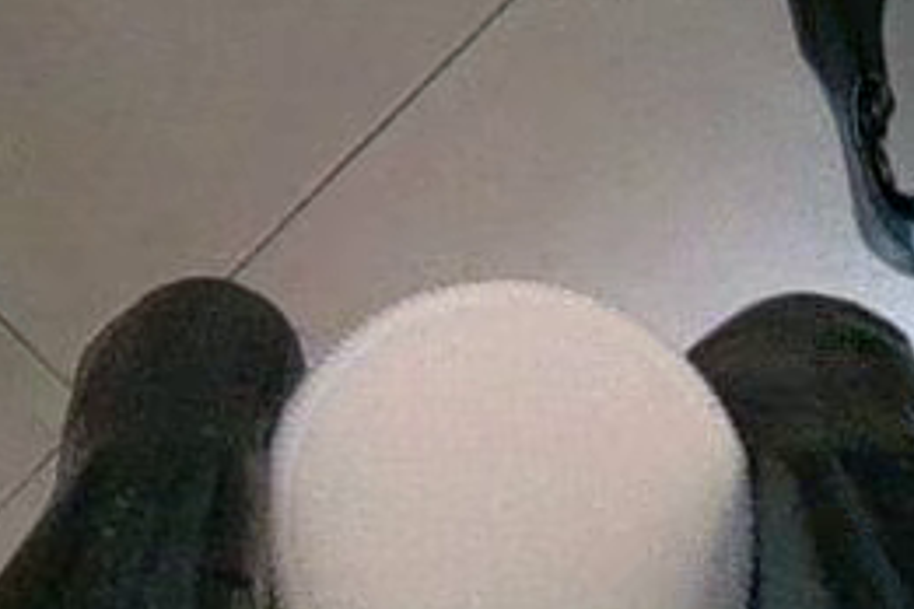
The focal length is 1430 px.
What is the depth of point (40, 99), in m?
0.647
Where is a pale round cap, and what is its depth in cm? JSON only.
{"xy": [513, 477], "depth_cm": 8.0}
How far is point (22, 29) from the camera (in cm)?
63.9
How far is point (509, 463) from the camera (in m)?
0.080
